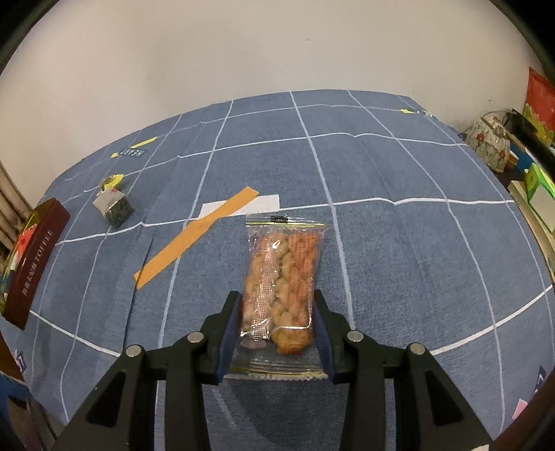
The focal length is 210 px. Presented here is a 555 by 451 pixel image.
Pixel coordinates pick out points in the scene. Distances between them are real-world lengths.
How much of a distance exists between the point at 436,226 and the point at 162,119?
22.85 inches

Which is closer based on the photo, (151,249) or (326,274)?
(326,274)

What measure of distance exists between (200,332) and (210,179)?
179 millimetres

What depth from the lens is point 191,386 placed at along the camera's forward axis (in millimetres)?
51

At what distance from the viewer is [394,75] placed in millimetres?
320

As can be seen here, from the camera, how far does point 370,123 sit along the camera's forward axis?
0.263 meters

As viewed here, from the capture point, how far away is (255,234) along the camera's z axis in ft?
0.443

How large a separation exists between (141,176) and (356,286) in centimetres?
30.8

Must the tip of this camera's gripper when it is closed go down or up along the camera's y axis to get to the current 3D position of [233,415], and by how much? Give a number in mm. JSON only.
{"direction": "down", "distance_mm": 64}

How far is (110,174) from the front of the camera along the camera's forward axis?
0.301 m

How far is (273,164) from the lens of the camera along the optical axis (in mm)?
219

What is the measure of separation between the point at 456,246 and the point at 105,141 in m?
0.777

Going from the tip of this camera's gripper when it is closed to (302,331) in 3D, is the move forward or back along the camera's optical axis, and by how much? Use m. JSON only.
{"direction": "back", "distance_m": 0.031}

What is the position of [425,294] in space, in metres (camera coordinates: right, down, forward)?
(0.103, 0.038, 0.115)

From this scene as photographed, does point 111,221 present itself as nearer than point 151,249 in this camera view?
No

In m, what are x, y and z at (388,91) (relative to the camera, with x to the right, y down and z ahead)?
(0.273, -0.350, 0.359)

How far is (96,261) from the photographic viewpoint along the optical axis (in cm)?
17.4

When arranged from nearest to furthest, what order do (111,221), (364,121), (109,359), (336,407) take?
1. (336,407)
2. (109,359)
3. (111,221)
4. (364,121)

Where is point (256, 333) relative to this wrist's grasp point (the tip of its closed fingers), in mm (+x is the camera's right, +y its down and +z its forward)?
(-10, 12, -28)

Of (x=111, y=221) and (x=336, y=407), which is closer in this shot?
(x=336, y=407)

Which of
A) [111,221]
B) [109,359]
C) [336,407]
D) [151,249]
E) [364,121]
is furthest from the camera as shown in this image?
[364,121]

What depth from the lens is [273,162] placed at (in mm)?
222

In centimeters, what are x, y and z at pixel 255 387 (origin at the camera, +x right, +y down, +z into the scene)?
(-1.1, 8.4, 10.0)

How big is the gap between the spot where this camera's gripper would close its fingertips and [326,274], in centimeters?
3.7

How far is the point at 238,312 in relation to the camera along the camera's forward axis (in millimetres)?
106

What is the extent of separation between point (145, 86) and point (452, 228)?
0.614 metres

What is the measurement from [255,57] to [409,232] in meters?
0.436
